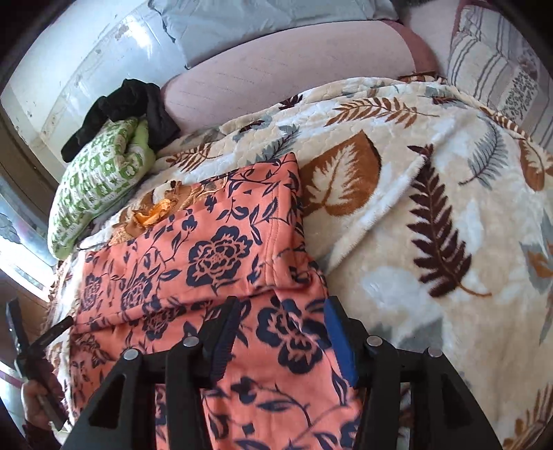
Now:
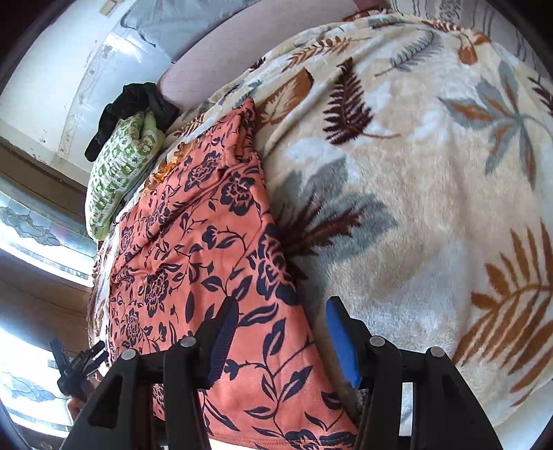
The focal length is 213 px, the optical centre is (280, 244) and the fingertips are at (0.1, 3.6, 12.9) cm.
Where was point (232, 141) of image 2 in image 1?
[283, 240]
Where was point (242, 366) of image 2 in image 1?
out of view
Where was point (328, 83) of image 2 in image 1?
[411, 178]
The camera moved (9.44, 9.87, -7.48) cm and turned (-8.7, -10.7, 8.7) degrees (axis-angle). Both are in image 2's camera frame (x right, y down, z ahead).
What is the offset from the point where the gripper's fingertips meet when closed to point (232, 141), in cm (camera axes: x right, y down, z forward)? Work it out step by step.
In image 1: (283, 240)
Lens distortion: noticeable, but triangulation still works here
Without the rotation = (283, 240) rotated by (8.7, 10.7, -8.7) degrees = (320, 203)
Disparity in x = 320 - 232 = 88 px
Pixels from centre = 320 - 280 = 40 px
Depth = (focal length × move right - pixels from centre × move ahead) / disparity = (213 × 9.44 - 40 × (-7.48)) / 88 = (2010.72 - (-299.2)) / 88 = 2309.92 / 88 = 26.2 cm
Right of the camera ≈ -6.6 cm
Down from the camera ≈ -14.1 cm
Offset = (right, down, depth) - fingertips = (-6.6, -14.1, 26.2) - (0.1, 3.6, 12.9) = (-6.7, -17.7, 13.3) cm
Would closing now pinch that exact spot? no
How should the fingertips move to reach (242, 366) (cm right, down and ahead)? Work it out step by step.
In image 1: out of view, so can't triangulate
Estimated depth ≈ 14.4 cm
Right of the camera ≈ -2.9 cm
Down from the camera ≈ 9.5 cm
Offset = (right, down, depth) - fingertips = (-2.9, 9.5, 14.4) - (0.1, 3.6, 12.9) = (-3.0, 5.9, 1.5) cm
Would closing now pinch that exact spot? no
